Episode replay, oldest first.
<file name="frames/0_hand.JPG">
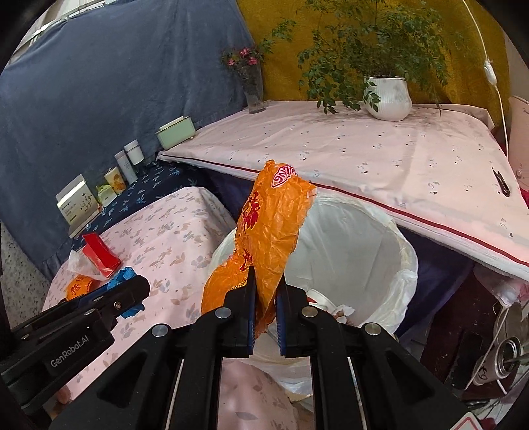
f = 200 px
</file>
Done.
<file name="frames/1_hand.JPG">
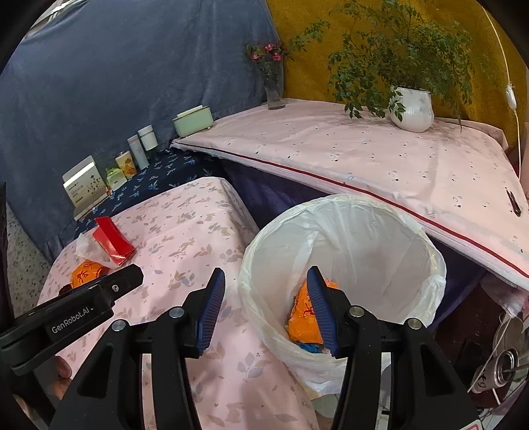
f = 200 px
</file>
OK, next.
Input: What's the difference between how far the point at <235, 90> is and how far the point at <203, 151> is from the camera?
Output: Approximately 33.4 cm.
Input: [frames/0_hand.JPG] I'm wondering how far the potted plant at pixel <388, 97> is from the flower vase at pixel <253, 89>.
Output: Approximately 80.2 cm.
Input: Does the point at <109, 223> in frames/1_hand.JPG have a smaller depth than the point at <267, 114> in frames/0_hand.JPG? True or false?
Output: True.
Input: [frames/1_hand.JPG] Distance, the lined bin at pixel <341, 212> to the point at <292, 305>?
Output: Approximately 20.4 cm.
